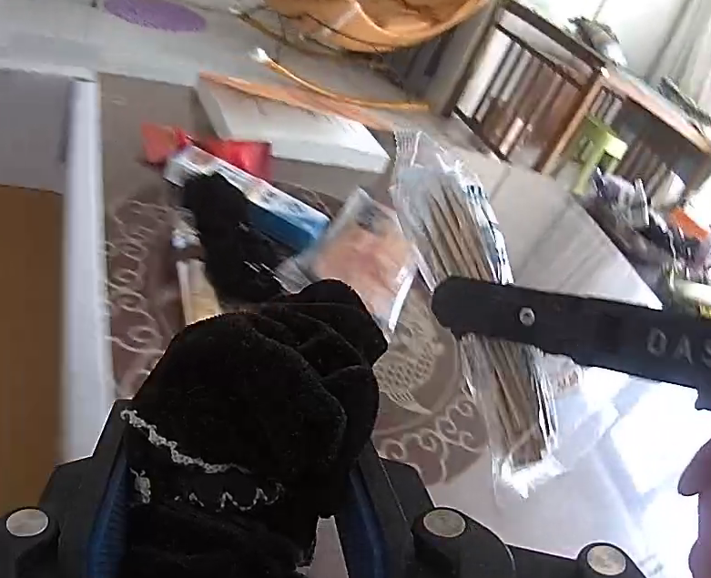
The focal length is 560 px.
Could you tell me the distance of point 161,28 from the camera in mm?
2154

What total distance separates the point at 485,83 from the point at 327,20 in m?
0.96

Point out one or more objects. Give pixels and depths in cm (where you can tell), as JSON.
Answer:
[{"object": "purple mat", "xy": [155, 15], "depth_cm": 225.0}, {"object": "black cloth", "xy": [244, 463], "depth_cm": 9.4}, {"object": "orange rocking chair", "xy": [371, 4]}]

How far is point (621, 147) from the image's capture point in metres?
2.35

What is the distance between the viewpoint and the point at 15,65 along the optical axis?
1.021 ft

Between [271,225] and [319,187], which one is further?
[319,187]

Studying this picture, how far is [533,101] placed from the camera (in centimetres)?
240.4

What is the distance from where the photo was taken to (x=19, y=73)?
308mm

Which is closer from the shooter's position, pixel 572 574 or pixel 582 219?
pixel 572 574

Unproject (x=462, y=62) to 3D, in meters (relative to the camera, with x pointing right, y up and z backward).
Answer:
(0.576, 1.104, -2.609)

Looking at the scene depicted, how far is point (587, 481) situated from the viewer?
17.07 inches

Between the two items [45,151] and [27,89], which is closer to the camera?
[27,89]

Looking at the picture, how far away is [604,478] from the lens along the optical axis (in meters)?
0.45

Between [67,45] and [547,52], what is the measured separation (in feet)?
6.98

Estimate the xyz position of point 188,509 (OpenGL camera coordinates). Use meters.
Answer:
(-0.028, -0.039, -0.090)

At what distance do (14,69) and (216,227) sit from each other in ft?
0.60

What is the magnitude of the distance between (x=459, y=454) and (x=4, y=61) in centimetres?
42.6

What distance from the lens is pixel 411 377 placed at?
1.392 feet
